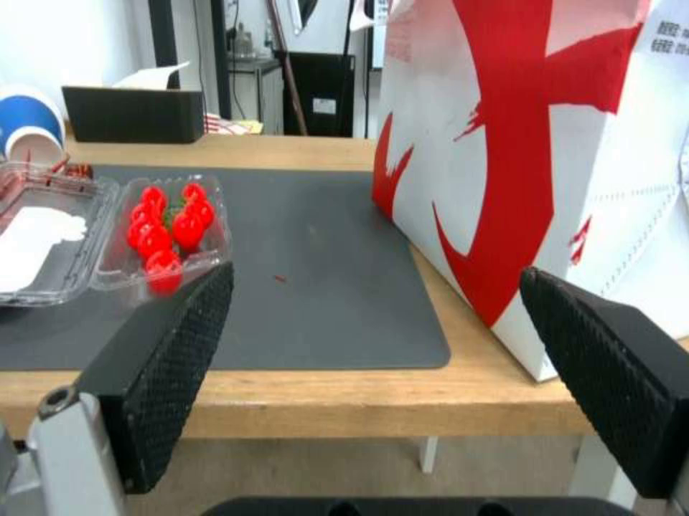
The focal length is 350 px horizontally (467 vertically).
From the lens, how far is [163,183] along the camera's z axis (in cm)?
42.9

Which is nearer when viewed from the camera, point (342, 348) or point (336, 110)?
point (342, 348)

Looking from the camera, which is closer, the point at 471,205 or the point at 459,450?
the point at 471,205

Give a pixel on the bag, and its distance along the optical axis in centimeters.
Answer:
[531, 143], 21.2 centimeters

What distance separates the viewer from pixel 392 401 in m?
0.223

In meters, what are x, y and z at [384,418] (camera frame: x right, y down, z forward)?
(0.025, 0.077, 0.225)

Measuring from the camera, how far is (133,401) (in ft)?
0.231

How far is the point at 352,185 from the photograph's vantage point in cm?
54.5

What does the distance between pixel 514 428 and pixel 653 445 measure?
17.1 cm

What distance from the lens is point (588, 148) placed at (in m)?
0.183

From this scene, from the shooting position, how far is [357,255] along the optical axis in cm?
36.9

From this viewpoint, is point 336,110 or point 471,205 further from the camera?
point 336,110

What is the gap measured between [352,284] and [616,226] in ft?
0.653

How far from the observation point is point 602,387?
0.086m

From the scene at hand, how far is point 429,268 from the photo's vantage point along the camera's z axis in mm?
350

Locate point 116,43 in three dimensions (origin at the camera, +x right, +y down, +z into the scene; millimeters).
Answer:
(-529, -377, 796)

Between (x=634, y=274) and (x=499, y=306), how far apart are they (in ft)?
0.274

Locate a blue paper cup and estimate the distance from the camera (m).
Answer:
[29, 126], 0.468 m

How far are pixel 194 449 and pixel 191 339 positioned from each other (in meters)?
1.226
